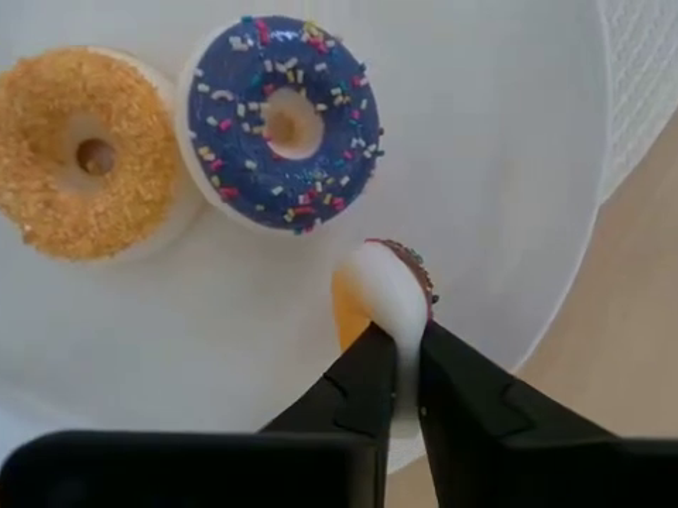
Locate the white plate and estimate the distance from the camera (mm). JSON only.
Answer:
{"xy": [509, 168], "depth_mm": 135}

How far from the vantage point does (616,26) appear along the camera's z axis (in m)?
0.142

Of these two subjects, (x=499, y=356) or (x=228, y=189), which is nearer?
(x=228, y=189)

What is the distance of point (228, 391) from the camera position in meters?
0.132

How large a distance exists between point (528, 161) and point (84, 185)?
11.7 centimetres

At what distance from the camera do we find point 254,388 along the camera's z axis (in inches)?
5.25

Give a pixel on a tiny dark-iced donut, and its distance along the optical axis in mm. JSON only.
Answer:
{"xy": [386, 288], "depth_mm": 102}

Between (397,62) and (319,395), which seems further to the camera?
(397,62)

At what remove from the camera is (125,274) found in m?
0.123

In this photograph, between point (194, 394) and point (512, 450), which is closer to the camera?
point (512, 450)

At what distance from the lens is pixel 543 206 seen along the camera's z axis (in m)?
0.135

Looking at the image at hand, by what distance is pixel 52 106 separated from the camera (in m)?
0.094

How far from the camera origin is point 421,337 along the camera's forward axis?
0.300ft

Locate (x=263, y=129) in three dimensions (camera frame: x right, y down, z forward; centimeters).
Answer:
(-1.6, -2.7, 9.9)

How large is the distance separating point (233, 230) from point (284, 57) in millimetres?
49

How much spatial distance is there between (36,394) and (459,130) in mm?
135

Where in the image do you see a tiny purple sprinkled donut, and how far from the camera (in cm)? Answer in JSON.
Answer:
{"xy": [287, 126], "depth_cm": 10.2}

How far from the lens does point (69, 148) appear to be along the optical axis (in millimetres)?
97

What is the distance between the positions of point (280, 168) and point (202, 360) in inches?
2.46

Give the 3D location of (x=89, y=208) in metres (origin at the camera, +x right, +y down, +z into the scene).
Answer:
(-0.053, -0.010, 0.097)
